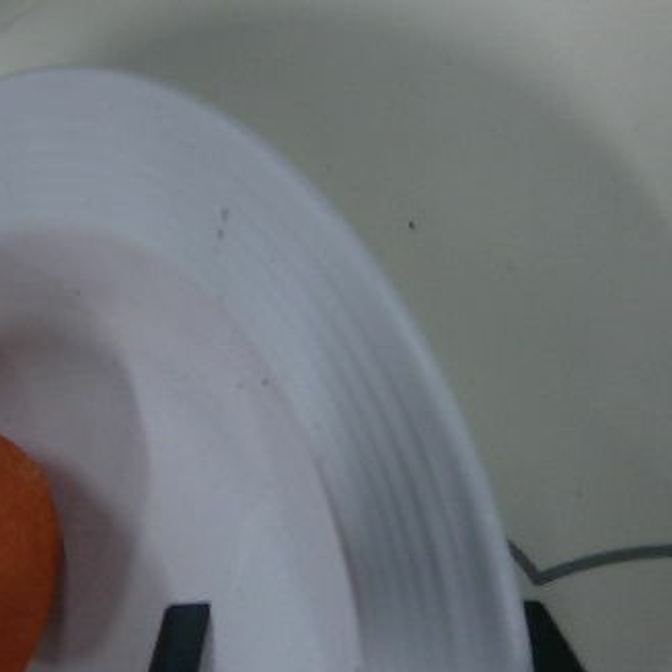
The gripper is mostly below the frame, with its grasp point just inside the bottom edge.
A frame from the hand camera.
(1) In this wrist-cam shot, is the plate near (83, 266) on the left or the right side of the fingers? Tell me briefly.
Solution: The plate? left.
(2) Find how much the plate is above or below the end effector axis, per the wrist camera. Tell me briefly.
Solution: 61 mm up.
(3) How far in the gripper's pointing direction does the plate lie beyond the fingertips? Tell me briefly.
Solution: Still 78 mm.
